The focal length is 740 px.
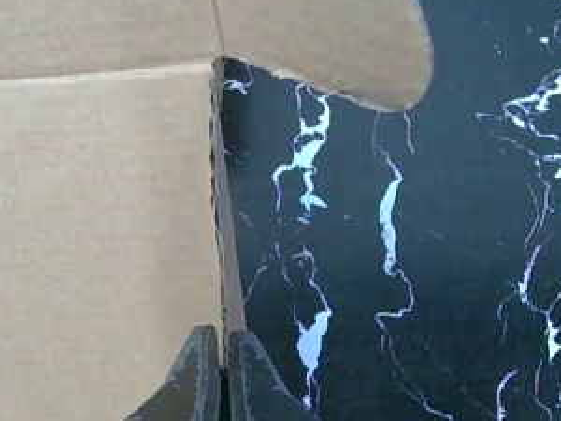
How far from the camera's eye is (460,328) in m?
0.321

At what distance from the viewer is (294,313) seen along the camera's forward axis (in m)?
0.337

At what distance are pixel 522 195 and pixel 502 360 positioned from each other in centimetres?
7.8

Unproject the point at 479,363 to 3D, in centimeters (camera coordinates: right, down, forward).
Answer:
(8.4, 6.5, 31.3)

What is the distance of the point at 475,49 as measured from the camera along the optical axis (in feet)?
1.251

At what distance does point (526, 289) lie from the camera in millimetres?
324

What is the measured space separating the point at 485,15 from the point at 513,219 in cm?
11.5

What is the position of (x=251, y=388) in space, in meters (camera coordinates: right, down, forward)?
(-0.004, 0.027, 0.108)

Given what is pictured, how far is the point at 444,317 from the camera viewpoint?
324 mm

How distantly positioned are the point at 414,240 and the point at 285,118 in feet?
0.310

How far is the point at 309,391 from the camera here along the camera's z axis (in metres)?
0.320

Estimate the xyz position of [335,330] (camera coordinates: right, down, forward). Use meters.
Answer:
(0.024, 0.054, 0.330)

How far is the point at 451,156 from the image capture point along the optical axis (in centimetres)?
35.8

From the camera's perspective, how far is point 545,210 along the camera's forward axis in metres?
0.338

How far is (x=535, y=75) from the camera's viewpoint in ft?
1.210
